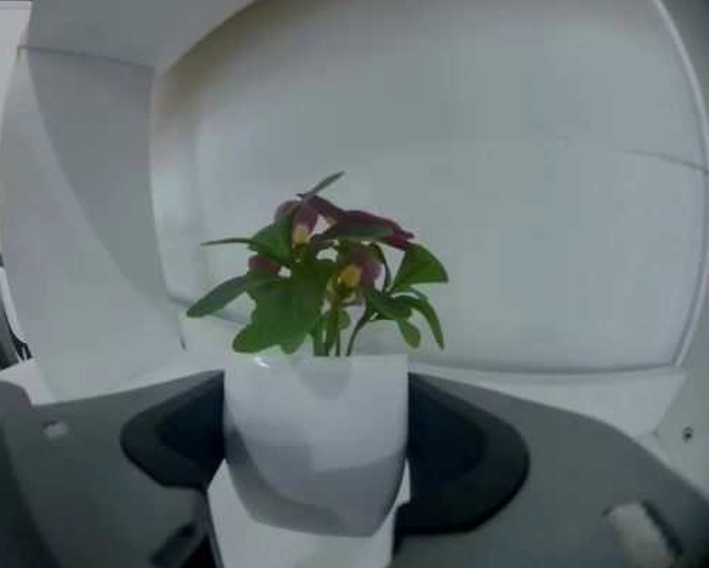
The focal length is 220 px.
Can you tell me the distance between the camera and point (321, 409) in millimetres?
63

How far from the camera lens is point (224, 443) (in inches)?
2.44

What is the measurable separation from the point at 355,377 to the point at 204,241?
0.38 meters

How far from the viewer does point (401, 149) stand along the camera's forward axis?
17.4 cm

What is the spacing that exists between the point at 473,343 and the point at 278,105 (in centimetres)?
33.5

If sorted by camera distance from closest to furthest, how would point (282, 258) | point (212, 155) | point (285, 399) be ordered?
point (285, 399) → point (282, 258) → point (212, 155)

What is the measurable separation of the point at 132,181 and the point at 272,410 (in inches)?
14.47

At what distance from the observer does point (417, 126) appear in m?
0.16

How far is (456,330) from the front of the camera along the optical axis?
207 mm

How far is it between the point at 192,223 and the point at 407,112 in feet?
1.27

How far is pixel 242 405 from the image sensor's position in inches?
2.43

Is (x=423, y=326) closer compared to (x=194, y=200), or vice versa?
(x=423, y=326)

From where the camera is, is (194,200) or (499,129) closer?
(499,129)

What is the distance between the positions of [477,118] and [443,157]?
0.147 ft

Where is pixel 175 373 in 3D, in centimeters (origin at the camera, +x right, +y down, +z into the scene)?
(-26.7, 14.4, 25.0)

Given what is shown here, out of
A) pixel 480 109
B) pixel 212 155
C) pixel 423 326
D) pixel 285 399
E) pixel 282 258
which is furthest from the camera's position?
pixel 212 155

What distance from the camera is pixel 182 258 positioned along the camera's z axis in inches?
14.27

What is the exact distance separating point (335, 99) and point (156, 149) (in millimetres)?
468

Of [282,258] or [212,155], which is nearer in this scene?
[282,258]

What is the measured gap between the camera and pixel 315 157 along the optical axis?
0.669 ft

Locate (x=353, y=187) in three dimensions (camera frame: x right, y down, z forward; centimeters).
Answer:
(0.0, -9.6, 20.3)

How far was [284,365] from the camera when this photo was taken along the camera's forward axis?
0.07 meters

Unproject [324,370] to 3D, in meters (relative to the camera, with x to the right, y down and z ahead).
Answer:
(-0.009, 0.028, 0.066)
